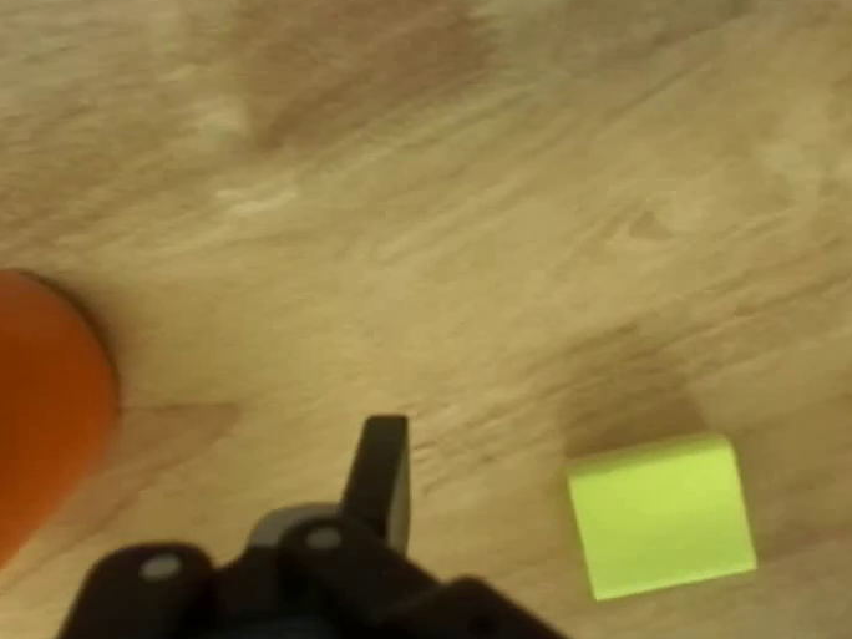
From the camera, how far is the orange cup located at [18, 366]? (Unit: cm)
16.5 cm

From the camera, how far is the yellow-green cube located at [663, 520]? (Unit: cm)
18.5 cm

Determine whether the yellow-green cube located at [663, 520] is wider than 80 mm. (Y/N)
N

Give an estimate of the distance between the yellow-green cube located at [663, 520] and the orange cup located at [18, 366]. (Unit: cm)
12.6 cm

